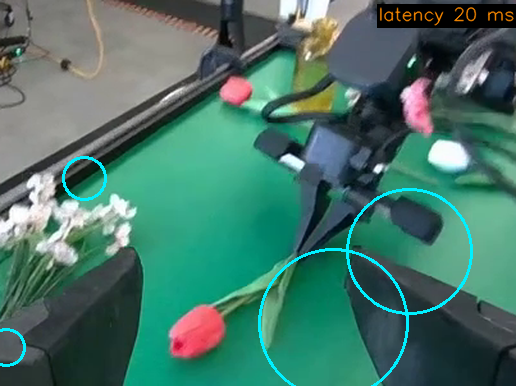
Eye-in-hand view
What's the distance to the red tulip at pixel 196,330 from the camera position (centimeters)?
32.9

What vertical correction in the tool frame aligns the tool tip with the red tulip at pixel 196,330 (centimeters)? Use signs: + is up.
-15.9

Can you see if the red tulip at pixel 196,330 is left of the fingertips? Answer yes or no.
Yes.

